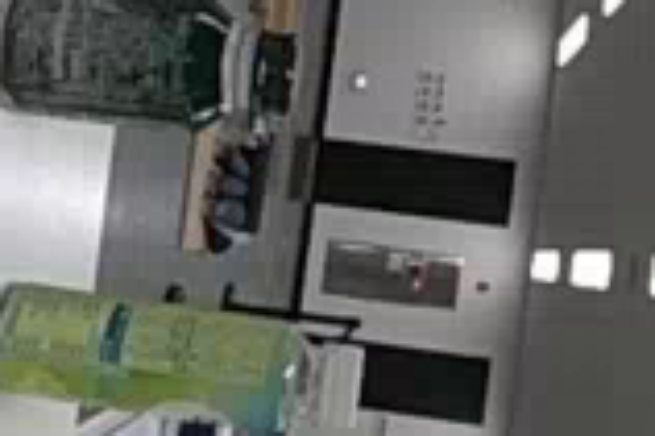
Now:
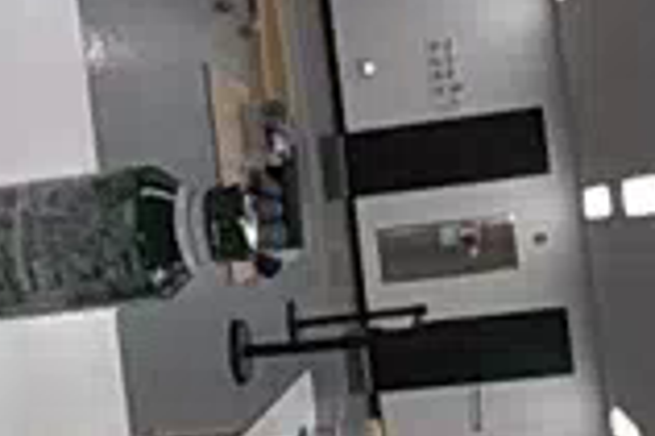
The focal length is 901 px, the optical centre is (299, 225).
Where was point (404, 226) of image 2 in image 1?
[355, 242]
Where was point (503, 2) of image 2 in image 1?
[506, 51]
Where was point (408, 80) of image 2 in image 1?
[394, 103]
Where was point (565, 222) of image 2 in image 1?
[510, 277]
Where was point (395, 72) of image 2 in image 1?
[384, 92]
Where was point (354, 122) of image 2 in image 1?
[332, 130]
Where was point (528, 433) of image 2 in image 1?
out of view
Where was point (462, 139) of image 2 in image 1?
[433, 172]
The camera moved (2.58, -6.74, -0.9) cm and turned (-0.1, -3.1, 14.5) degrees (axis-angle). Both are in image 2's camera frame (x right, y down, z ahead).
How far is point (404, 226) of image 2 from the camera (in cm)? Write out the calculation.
In image 1: (355, 242)
Lens distortion: small
Without the rotation = (355, 242) rotated by (0.1, 3.1, -14.5) degrees = (406, 220)
Disparity in y = 220 - 226 = -6 px, too small to triangulate
Depth ~ 1072.6 cm
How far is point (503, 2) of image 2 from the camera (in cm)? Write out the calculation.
In image 1: (506, 51)
Lens distortion: small
Without the rotation = (506, 51) rotated by (0.1, 3.1, -14.5) degrees = (506, -6)
Disparity in y = -6 - 2 = -8 px, too small to triangulate
Depth ~ 1039.8 cm
